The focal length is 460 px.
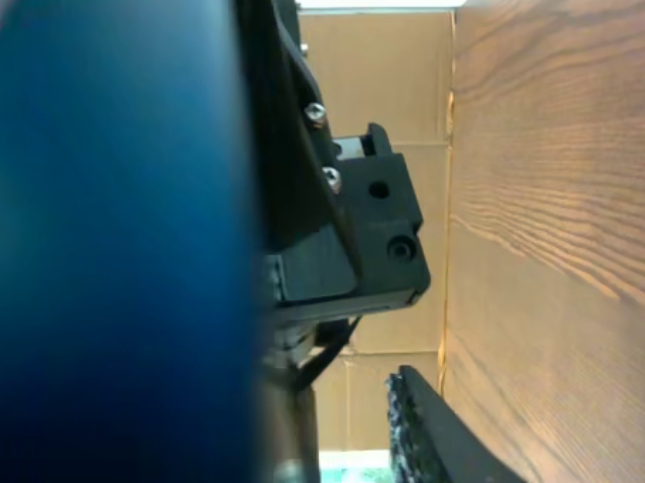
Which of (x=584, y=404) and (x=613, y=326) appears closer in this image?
(x=613, y=326)

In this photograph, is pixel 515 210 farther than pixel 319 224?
Yes

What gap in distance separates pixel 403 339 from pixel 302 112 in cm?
78.7

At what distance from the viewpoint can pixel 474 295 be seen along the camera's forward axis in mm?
692

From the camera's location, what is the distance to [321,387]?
87.5cm

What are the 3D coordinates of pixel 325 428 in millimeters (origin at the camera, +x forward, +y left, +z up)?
(886, -5, -359)

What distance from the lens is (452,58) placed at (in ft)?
2.525

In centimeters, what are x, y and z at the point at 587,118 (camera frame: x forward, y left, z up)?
(40.1, -23.1, 10.8)

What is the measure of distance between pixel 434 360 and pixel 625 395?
0.516 meters

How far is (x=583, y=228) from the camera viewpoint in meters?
0.413

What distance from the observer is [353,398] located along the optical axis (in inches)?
34.50

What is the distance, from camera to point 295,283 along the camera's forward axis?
11.0cm

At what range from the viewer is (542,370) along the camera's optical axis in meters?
0.493

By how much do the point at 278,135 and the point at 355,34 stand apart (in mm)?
772

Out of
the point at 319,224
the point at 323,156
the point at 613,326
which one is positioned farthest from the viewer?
the point at 613,326

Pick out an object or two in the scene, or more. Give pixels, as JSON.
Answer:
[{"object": "blurred phone", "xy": [64, 238]}]

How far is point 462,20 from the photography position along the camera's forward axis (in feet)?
2.357

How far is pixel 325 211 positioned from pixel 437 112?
75.6 centimetres
